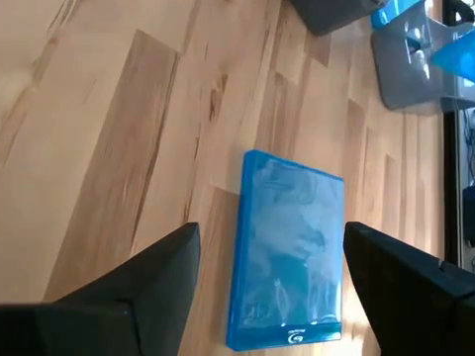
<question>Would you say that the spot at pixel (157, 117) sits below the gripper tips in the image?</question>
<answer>No.</answer>
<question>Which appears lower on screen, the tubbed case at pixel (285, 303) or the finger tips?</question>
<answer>In the image, the tubbed case at pixel (285, 303) appears lower than the finger tips.</answer>
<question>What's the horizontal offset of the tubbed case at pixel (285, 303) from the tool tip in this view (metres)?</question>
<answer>Around 0.026 metres right.</answer>
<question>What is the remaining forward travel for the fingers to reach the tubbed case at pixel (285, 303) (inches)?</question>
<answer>About 5.4 inches, forward only.</answer>
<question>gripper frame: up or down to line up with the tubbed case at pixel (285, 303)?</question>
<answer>Go down.</answer>
